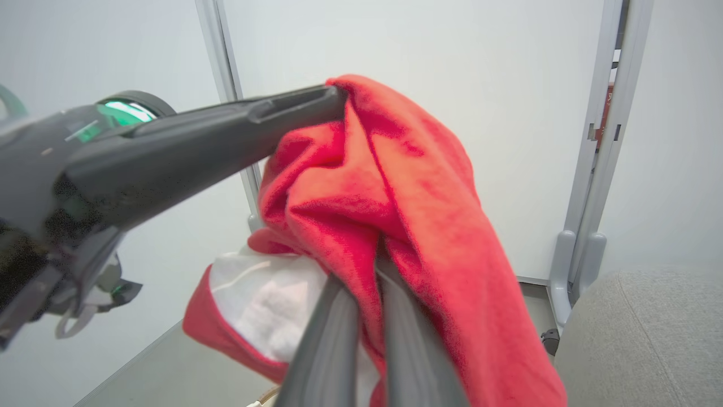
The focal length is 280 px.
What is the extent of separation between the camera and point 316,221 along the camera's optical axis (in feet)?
0.280

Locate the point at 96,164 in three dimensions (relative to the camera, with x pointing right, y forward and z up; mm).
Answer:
(-72, 73, 10)

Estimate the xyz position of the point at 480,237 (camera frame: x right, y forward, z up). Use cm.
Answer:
(3.5, 8.0, -1.0)

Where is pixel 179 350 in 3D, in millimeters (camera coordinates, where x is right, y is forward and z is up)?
(-500, 752, -410)

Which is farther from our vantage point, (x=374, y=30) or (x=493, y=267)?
(x=374, y=30)

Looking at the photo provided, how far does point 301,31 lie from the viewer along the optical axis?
2.455ft

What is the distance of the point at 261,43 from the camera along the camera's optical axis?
80.5 cm

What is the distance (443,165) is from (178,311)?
874 millimetres

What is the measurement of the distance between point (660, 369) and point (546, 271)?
0.523 meters

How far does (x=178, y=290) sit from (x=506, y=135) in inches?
36.47

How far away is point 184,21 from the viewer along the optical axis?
676 mm

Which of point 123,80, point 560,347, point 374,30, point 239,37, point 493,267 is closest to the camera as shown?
point 493,267

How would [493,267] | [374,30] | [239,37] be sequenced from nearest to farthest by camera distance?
[493,267] < [374,30] < [239,37]

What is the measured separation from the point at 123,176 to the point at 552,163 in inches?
30.66

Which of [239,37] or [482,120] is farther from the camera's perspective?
[239,37]

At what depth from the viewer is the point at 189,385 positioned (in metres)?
0.654

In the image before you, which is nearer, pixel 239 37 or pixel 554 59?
pixel 554 59

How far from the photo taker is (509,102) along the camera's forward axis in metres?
0.636

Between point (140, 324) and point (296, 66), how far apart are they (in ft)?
2.550

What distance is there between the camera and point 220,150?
84mm

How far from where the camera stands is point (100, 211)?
0.255ft

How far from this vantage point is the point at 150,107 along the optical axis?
146mm

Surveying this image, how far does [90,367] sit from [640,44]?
4.267 feet
